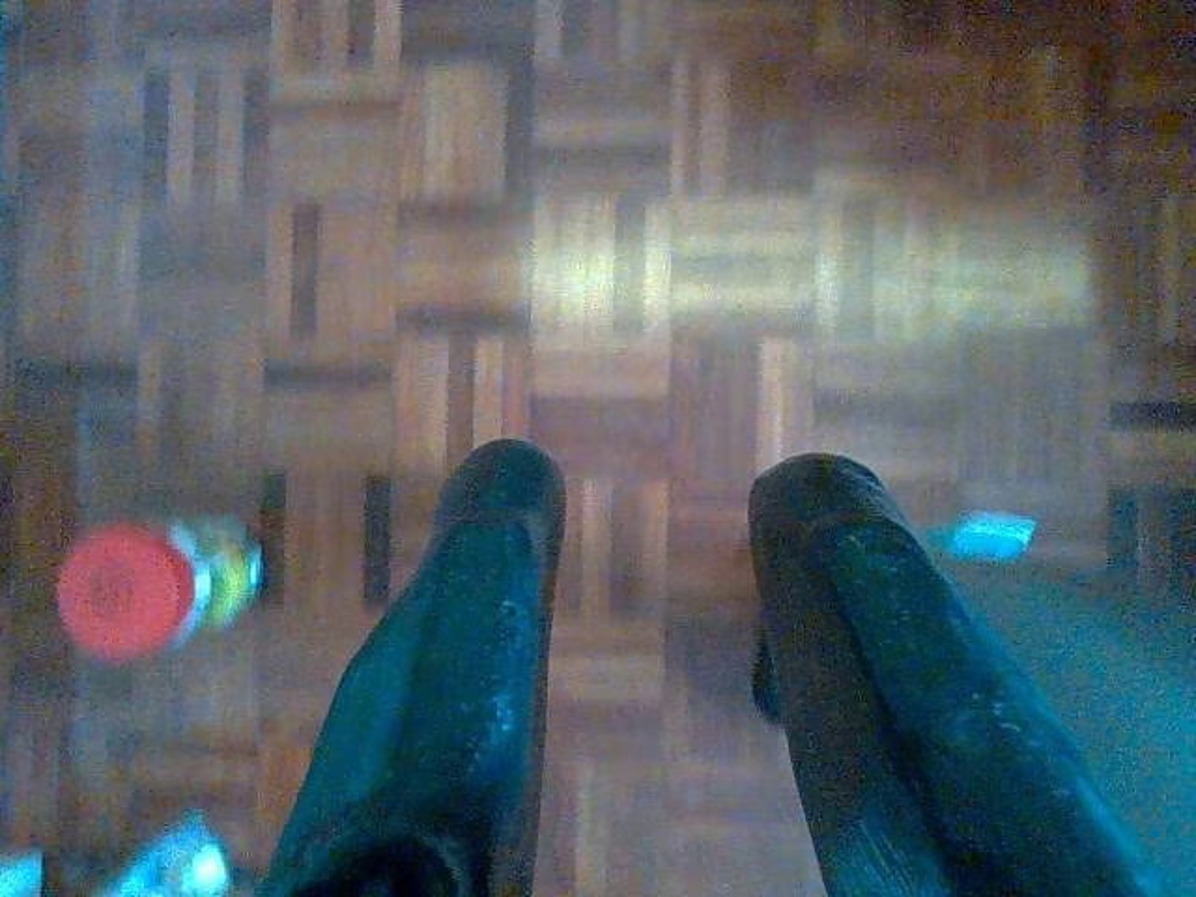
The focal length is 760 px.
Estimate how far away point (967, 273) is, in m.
0.653
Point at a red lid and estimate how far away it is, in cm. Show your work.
Position in the image: (126, 583)
Opposite edges: (93, 653), (154, 531)
Size in the image = √((154 − 93)² + (653 − 531)²) = 136 px
Actual size ≈ 9.4 cm
Distance from the camera = focal length × actual size ÷ size in the image = 760 × 9.4 ÷ 136 = 52.5 cm
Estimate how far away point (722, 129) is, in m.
0.665
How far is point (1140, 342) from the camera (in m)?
0.645
